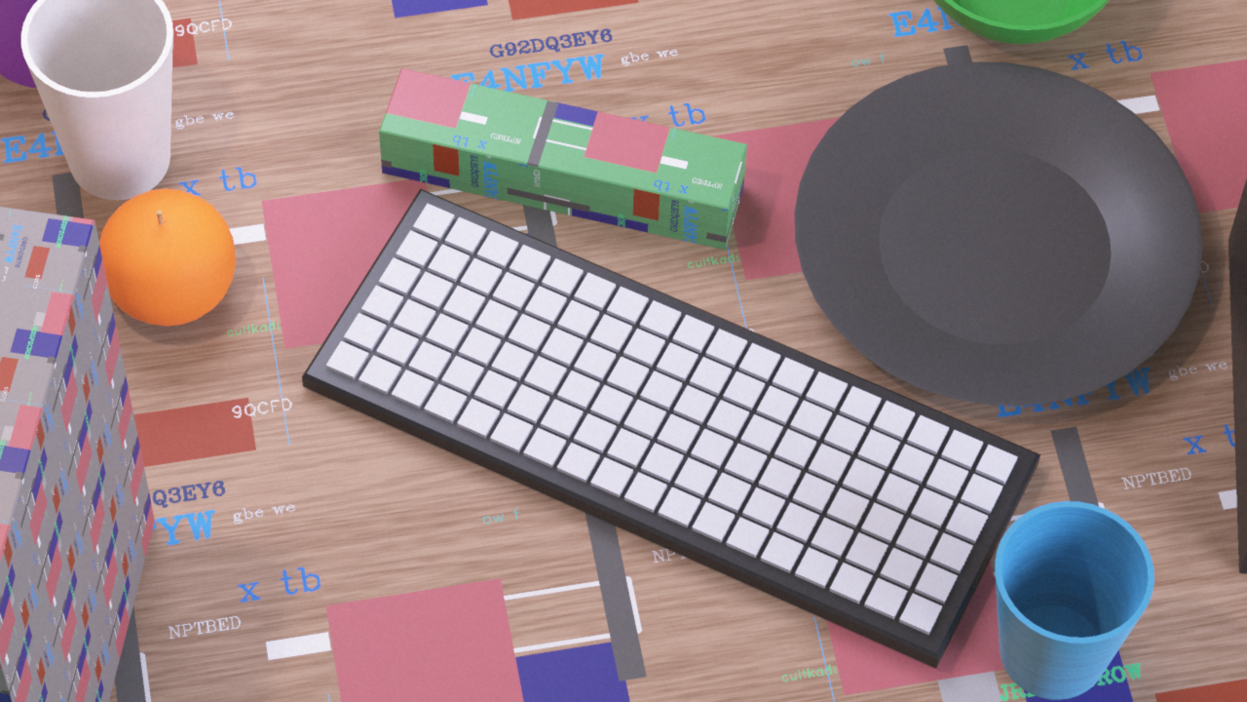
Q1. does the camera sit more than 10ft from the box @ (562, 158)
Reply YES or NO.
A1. NO

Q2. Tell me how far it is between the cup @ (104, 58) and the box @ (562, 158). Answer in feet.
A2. approximately 0.8ft

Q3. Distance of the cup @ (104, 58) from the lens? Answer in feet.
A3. approximately 6.3ft

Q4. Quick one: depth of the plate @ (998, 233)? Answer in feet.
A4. approximately 6.3ft

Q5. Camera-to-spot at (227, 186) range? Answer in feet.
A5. approximately 6.3ft

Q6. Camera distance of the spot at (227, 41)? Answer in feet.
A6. approximately 6.5ft

